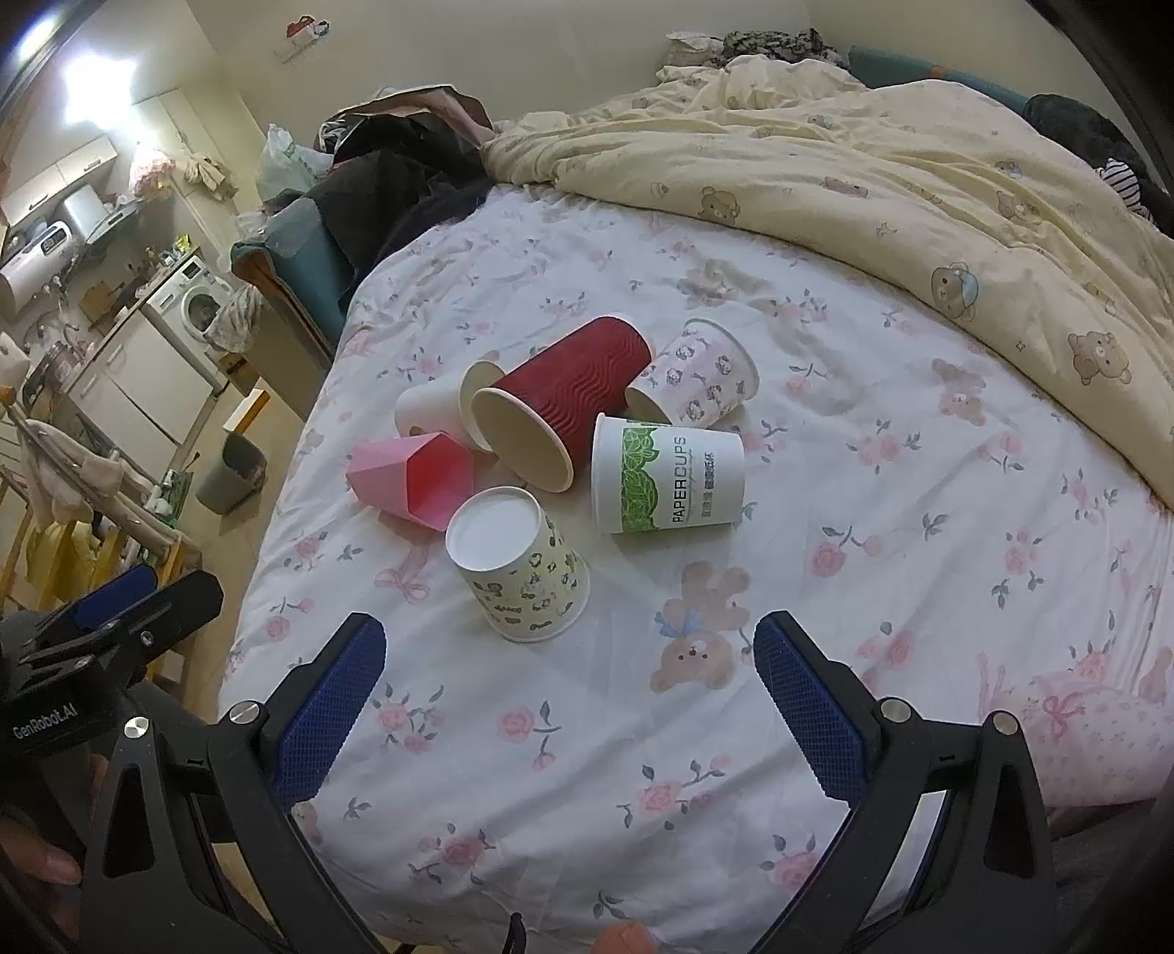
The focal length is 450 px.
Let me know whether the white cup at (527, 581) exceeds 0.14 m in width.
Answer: no
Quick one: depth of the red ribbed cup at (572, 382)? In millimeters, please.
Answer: About 280 mm.
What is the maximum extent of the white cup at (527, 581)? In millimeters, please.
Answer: 92 mm end to end.
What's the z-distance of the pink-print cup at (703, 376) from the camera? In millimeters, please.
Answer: That's 268 mm.
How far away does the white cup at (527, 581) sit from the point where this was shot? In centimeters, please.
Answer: Approximately 22 cm.
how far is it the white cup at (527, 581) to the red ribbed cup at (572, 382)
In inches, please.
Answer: approx 5 in
